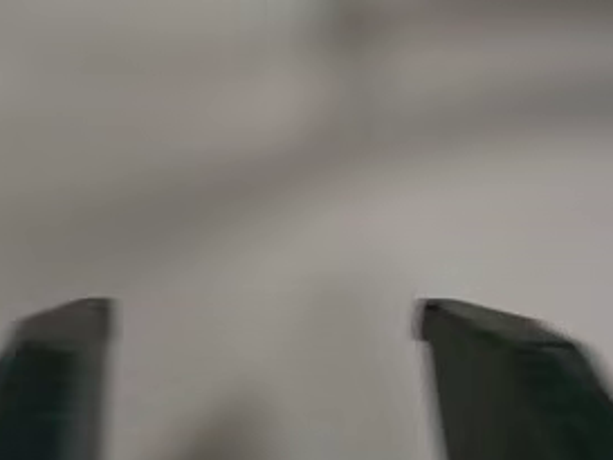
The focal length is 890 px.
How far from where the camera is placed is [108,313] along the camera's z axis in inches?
3.99

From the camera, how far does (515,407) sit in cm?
8.1

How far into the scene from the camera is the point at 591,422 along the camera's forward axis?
0.077 meters

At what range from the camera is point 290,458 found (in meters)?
0.113

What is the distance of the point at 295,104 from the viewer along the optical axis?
15.2 centimetres

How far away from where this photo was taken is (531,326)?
95 mm

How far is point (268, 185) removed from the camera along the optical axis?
0.141 m

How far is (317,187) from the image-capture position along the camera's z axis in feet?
0.464
